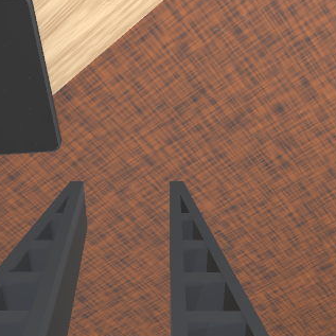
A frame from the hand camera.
**What is the depth value of the phone @ (4, 71), in metres?**
0.417 m.

**depth from camera for pixel (244, 200)
Use metres.**
0.505 m.

**Let me know the depth of pixel (161, 94). Use metres.**
0.439 m.

